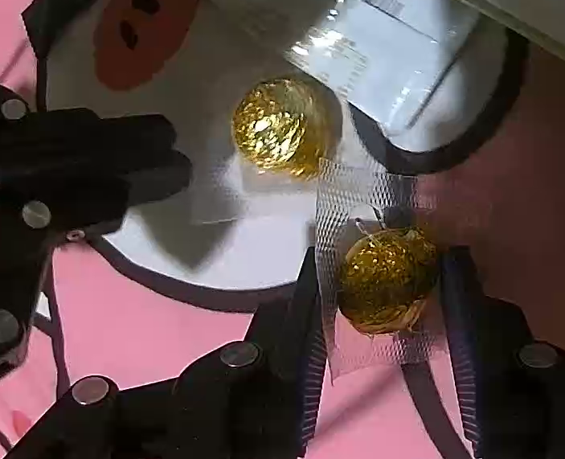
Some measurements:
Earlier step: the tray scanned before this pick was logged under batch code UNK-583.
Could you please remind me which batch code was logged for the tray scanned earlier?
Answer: UNK-583
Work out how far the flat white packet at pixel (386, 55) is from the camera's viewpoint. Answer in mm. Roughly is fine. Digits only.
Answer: 126
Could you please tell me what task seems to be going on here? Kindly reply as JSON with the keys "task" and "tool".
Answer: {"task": "picking up a wrapped item", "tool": "black robotic gripper"}
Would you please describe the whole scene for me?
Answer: Black mechanical gripper parts reach over a pink, white and black patterned surface. Shiny gold foil balls in clear wrappers are in view, one of them between the gripper's jaws. A flat whitish packet lies near the top.
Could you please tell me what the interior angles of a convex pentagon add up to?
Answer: The interior angles of a convex pentagon add up to 540 degrees.
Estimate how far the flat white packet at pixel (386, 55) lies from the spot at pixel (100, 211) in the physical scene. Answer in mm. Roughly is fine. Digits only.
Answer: 89
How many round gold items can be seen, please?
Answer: Two gold items
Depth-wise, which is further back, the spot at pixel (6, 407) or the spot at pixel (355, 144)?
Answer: spot at pixel (6, 407)
